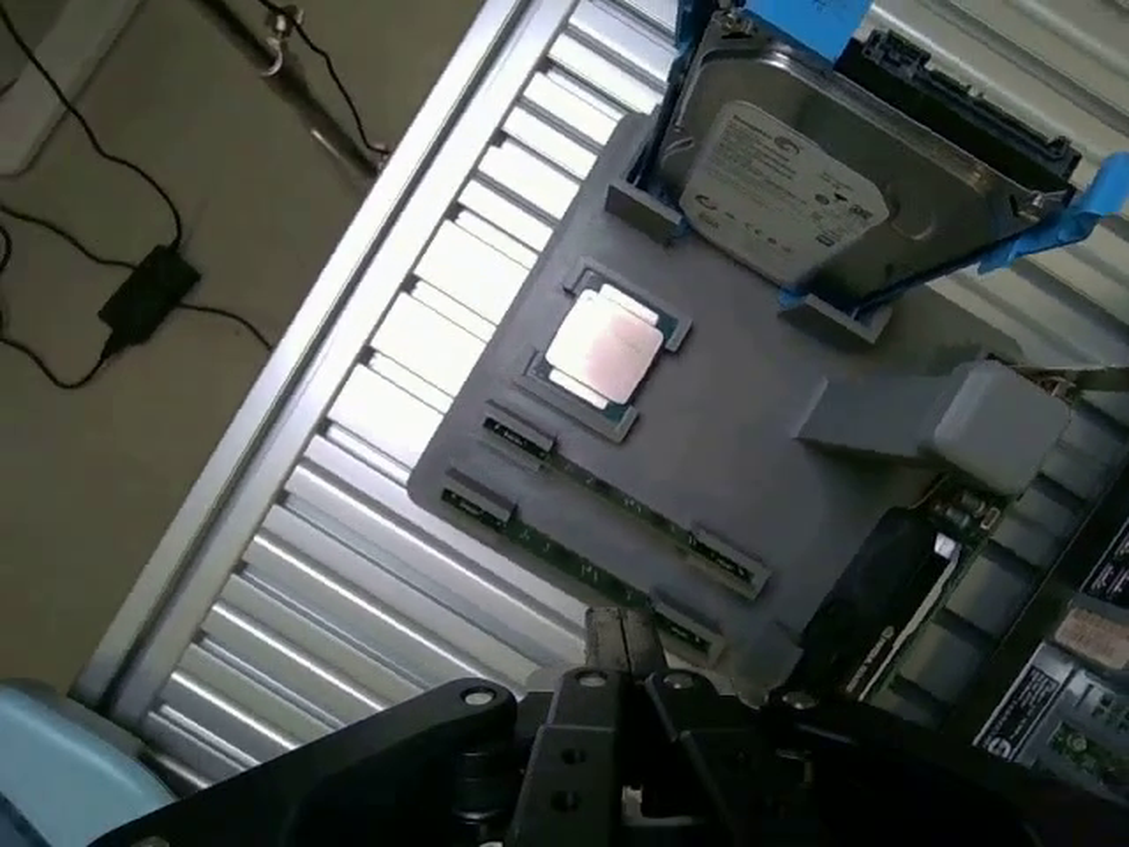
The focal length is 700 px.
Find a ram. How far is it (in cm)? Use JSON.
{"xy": [611, 496], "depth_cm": 31.8}
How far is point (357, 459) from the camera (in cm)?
33.2
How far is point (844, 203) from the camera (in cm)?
21.5
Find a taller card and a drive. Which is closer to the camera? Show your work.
Taller card: at (889, 600), depth ≈ 25.2 cm
Drive: at (794, 166), depth ≈ 21.1 cm
Comparison: 21.1 < 25.2
Answer: drive
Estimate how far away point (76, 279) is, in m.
1.19
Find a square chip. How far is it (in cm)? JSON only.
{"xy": [611, 346], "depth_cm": 30.5}
